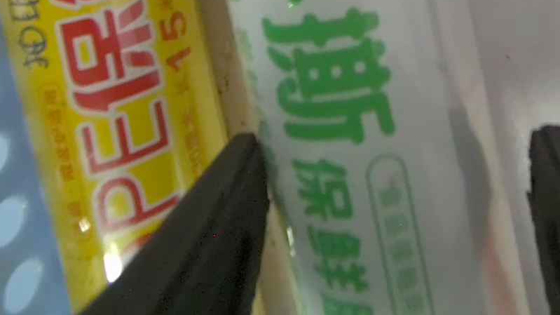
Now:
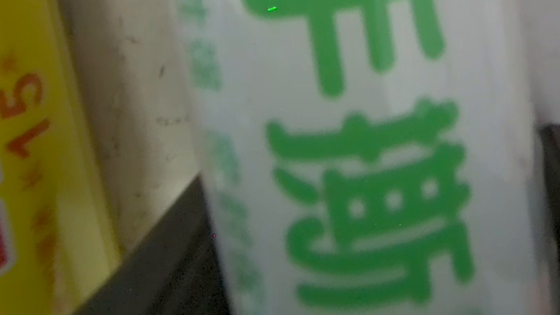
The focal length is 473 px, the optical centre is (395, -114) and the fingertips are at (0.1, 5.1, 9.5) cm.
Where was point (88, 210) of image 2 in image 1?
[214, 120]
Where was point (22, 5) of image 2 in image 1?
out of view
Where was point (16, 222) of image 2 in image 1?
[172, 116]
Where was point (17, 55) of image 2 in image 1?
out of view
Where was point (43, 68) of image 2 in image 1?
[186, 10]
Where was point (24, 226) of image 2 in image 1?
[177, 120]
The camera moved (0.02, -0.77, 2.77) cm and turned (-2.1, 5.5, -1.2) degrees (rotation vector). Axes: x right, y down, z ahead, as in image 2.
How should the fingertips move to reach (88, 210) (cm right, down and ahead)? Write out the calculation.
Match in image 1: (214, 120)
Lens distortion: small
Corrected for the turn = (214, 120) rotated by (2.1, -5.5, 1.2) degrees = (159, 104)
Shift in y = 104 - 210 = -106 px
Pixels from centre = 104 - (-114) = 218 px
Depth = (focal length × move down - pixels from centre × move ahead) / shift = (473 × (-0.77) - 218 × 2.77) / (-106) = (-364.21 - 603.86) / (-106) = -968.07 / (-106) = 9.1 cm
Right of the camera ≈ -5.9 cm
Down from the camera ≈ 5.9 cm
Offset = (right, down, depth) - fingertips = (-5.9, 5.9, 9.1) - (0.1, 5.1, 9.5) = (-6.0, 0.8, -0.4) cm
If I closed now, would that point be between the fingertips? no
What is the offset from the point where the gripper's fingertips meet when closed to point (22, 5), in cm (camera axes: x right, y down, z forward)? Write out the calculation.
Match in image 1: out of view, so can't triangulate
Estimated depth ≈ 8.5 cm
Right of the camera ≈ -6.8 cm
Down from the camera ≈ 2.0 cm
Offset = (right, down, depth) - fingertips = (-6.8, 2.0, 8.5) - (0.1, 5.1, 9.5) = (-6.9, -3.1, -1.0) cm
If I closed now, would that point be between the fingertips? no
